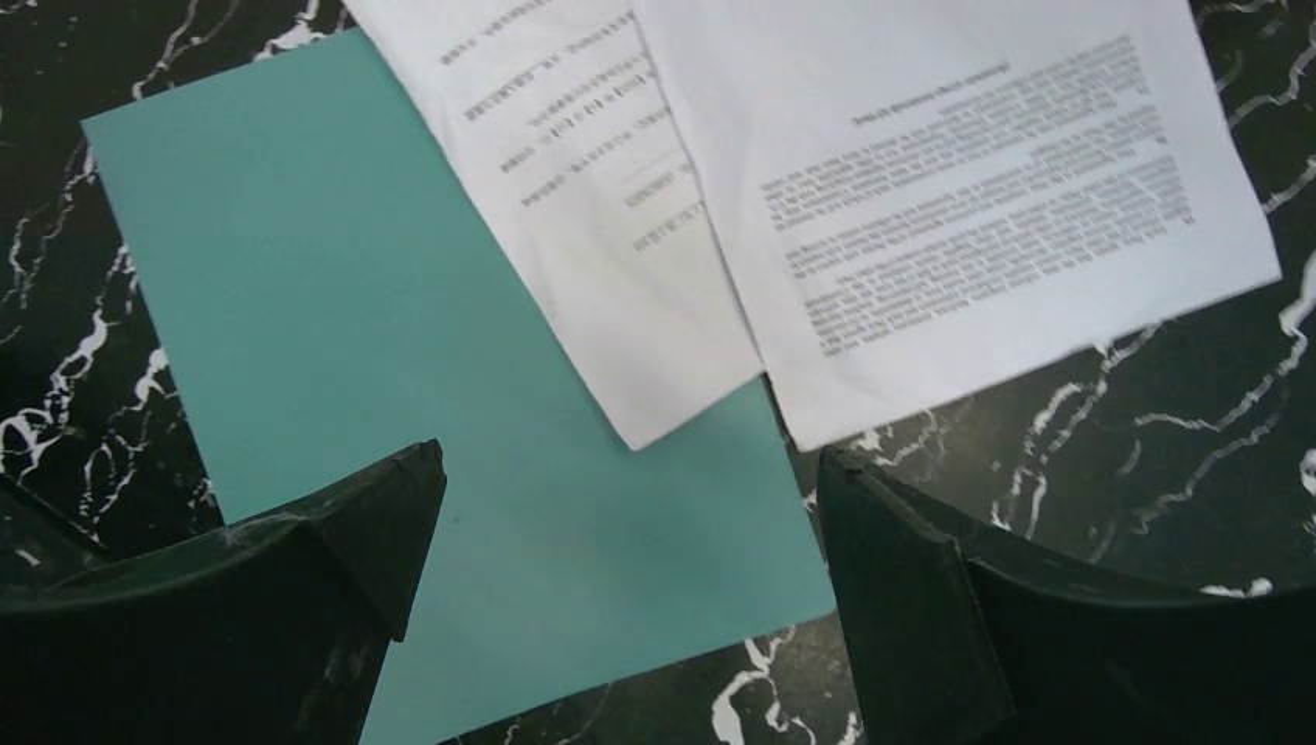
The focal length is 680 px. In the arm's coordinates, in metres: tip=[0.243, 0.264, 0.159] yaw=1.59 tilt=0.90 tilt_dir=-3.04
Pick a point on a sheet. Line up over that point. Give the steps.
Sheet: pixel (980, 194)
Going straight down, the gripper lands at: (672, 429)
Offset right in the image ≈ 0.129 m
Offset up in the image ≈ 0.097 m
Image right, in the arm's axes = (cos(yaw), sin(yaw)) = (cos(1.59), sin(1.59)) = (-0.019, 1.000)
Image up, in the arm's axes = (-sin(yaw), cos(yaw)) = (-1.000, -0.019)
Move = offset right × image right + offset up × image up = 0.129 × (-0.019, 1.000) + 0.097 × (-1.000, -0.019) = (-0.099, 0.127) m
Goal = tip + move = (0.243, 0.264) + (-0.099, 0.127) = (0.144, 0.391) m
Length of the move = √((-0.099)² + 0.127²) = 0.161 m
Lined up already (within 0.02 m)? 0.161 ≥ 0.02, so no
